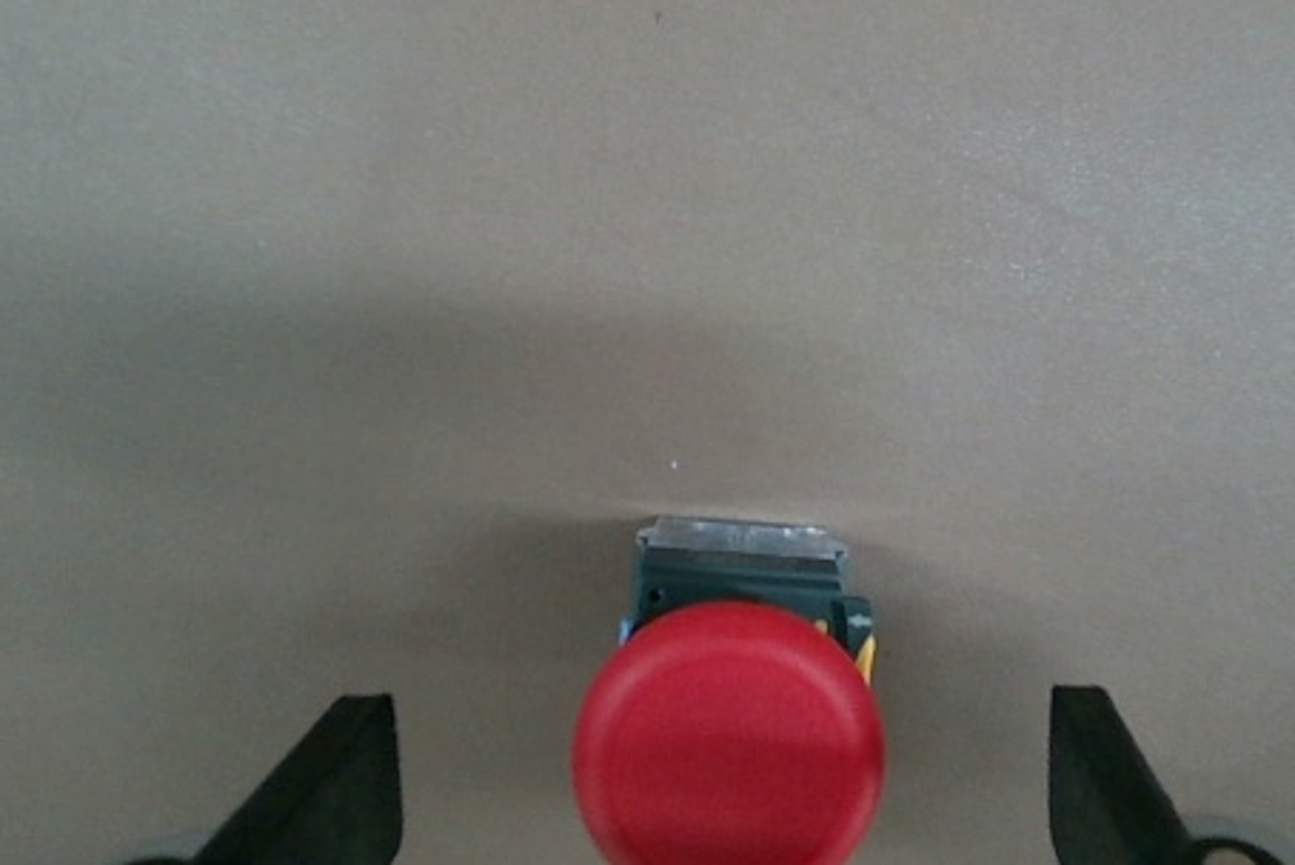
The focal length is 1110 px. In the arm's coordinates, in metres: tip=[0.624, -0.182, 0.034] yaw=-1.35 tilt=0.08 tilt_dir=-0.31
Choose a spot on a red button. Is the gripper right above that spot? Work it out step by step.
Red button: at (728, 740)
Where the gripper would land: (729, 716)
Error right in the picture ~ 0.001 m
Error up in the picture ~ 0.009 m (as if seen from straight overhead; perspective puts the point's pixel below the landing spot)
Picture right, in the arm's axes = (cos(yaw), sin(yaw)) = (cos(-1.35), sin(-1.35)) = (0.219, -0.976)
Picture up, in the arm's axes = (-sin(yaw), cos(yaw)) = (0.976, 0.219)
Move = error right * picture right + error up * picture up = 0.001 * (0.219, -0.976) + 0.009 * (0.976, 0.219) = (0.009, 0.001) m
Target = tip + move = (0.624, -0.182) + (0.009, 0.001) = (0.633, -0.181) m
Distance to move = sqrt(0.009**2 + 0.001**2) = 0.009 m
Lined up (within 0.02 m)? 0.009 < 0.02, so yes
